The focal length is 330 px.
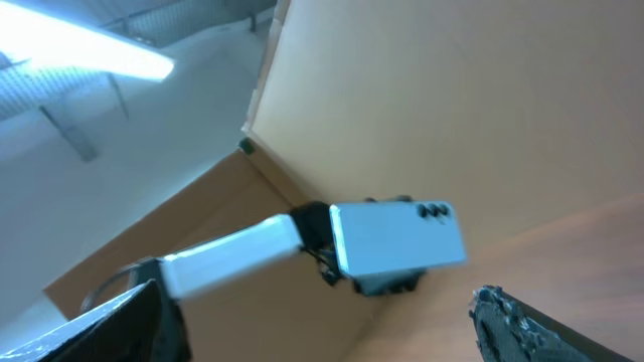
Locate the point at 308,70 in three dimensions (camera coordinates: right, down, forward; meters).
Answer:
(-0.027, -0.288, 0.859)

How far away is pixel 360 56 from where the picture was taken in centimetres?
73.2

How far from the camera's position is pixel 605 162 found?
1.786 ft

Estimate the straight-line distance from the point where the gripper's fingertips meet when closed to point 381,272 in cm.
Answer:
21.8

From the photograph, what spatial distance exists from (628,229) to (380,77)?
509 mm

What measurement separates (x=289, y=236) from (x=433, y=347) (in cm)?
42.4

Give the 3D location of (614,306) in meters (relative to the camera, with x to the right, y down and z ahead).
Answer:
(0.370, 0.158, 0.405)

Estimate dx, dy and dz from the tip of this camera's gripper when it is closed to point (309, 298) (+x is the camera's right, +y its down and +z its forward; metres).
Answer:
(-0.029, 0.335, 0.926)

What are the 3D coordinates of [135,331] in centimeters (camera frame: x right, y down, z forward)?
(-4.6, 3.8, 8.2)

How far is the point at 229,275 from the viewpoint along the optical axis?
0.419 m

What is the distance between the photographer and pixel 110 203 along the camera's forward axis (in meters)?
2.975

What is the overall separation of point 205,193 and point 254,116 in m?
0.329

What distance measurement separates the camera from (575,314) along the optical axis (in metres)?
0.441

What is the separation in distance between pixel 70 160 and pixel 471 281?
3493 millimetres

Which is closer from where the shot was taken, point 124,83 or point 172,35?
point 172,35

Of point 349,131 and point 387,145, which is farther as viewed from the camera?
point 349,131

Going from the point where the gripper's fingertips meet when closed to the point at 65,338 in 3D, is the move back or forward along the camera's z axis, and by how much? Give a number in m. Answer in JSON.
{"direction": "back", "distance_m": 0.033}

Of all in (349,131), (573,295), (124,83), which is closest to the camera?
(573,295)

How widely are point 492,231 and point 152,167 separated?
3.144 metres

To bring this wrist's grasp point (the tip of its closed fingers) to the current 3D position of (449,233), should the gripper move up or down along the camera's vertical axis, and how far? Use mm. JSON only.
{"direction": "down", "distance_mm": 22}

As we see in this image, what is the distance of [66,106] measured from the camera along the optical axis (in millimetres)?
3085

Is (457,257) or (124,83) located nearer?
(457,257)

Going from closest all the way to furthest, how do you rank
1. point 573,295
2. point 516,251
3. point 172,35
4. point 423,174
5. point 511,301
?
point 511,301 < point 573,295 < point 516,251 < point 423,174 < point 172,35

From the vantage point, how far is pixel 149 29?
275.2 centimetres

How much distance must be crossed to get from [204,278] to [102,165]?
325.6 cm

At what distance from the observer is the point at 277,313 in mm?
976

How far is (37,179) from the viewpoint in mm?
2859
